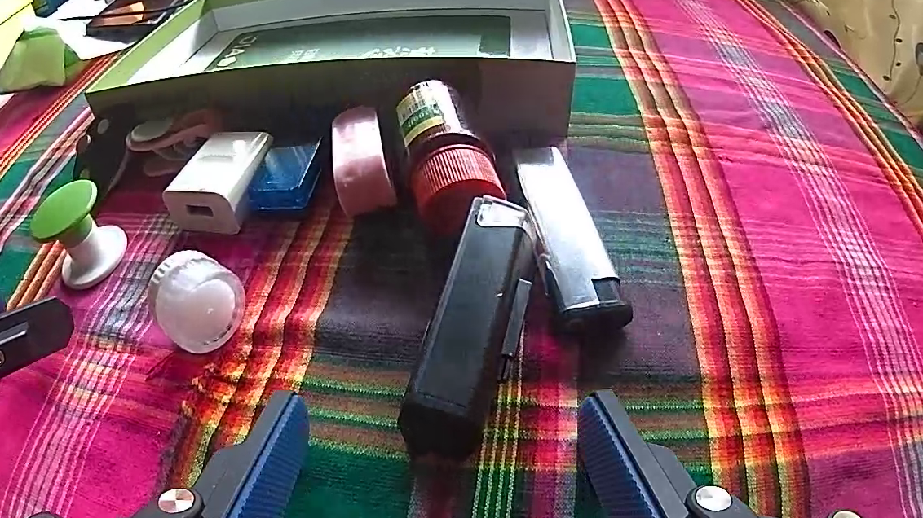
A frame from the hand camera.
**Question:** Should the operator aim the camera further right or left to frame the blue case located at x=285, y=180 in the middle?
**Answer:** left

**Question:** With 12 o'clock as straight ahead, which is closer to the direction of the blue case located at x=285, y=180 for a viewer at the camera looking where it looks: 3 o'clock or 9 o'clock?
**Answer:** 9 o'clock

**Question:** Filling the blank in 'the green-topped knob is to the ___ of the white charger', which word makes it false, left or right?
**Answer:** right

**Question:** Suppose the image is rotated so its right edge becomes the top edge. Would the pink roll be above or below the black-and-silver lighter?
**Answer:** below

**Question:** Looking at this photo, which side of the white charger holds the black-and-silver lighter, left or right?
**Answer:** right

**Question:** If the pink roll is handed over to where the white jar sits, which way does it travel in the image, left or right?
**Answer:** left

